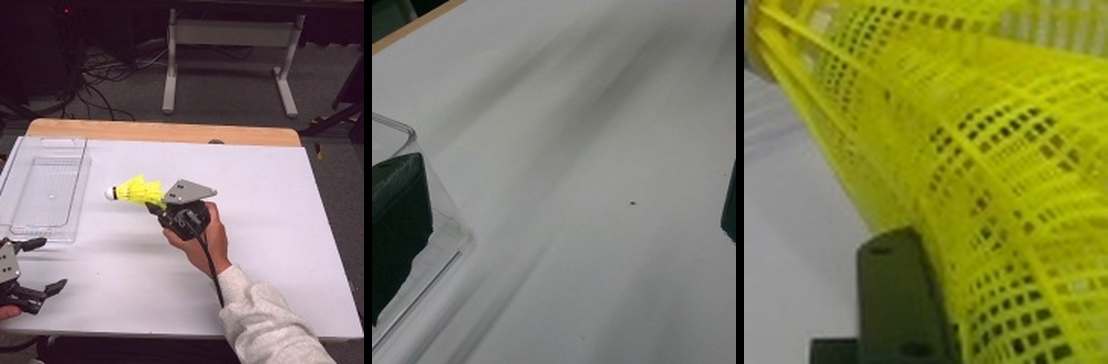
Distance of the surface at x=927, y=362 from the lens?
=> About 7.6 centimetres.
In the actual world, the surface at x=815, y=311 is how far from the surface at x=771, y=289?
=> Looks like 1.7 centimetres.
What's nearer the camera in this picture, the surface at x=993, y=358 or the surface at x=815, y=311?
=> It's the surface at x=993, y=358.
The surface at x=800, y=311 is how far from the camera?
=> It's roughly 24.7 centimetres from the lens.
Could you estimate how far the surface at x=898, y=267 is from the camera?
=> About 9.4 centimetres.
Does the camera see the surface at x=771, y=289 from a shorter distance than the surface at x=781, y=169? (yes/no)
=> Yes.
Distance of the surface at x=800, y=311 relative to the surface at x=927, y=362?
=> It's about 17.7 centimetres.
